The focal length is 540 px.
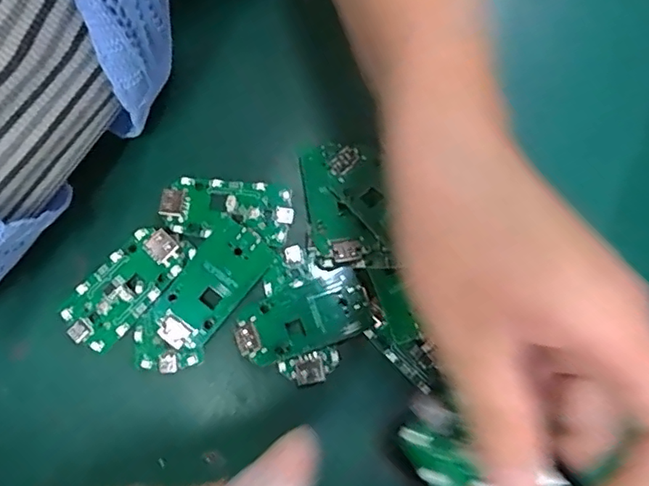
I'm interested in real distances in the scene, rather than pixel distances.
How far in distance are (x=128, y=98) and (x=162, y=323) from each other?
10.2cm

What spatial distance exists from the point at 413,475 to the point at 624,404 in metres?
0.068

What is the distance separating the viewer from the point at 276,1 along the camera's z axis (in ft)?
1.009

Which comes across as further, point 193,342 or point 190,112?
point 190,112

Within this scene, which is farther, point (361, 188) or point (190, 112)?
point (190, 112)

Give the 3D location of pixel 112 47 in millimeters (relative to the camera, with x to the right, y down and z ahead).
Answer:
(-79, -72, 201)

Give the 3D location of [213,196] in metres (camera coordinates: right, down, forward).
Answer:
(-0.055, -0.023, 0.270)

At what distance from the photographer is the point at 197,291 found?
25.6cm

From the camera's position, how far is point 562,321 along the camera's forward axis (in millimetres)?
144

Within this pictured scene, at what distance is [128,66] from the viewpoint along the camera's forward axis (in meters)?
0.210

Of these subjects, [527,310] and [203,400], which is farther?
[203,400]

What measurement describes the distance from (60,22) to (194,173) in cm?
9.4

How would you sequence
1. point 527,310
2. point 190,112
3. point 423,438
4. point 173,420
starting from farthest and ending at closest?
1. point 190,112
2. point 173,420
3. point 423,438
4. point 527,310

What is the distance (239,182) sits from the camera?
0.272 meters

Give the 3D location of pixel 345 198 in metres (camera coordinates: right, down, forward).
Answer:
(0.010, -0.022, 0.263)

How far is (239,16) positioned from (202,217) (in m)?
0.131

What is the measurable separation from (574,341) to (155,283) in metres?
0.184

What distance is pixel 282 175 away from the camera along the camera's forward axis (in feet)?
0.901

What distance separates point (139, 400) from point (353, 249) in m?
0.122

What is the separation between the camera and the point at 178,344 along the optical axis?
254 mm

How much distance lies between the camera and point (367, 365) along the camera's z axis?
0.844 ft

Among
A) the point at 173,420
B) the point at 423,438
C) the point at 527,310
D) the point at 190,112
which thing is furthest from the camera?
the point at 190,112

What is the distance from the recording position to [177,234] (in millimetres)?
264
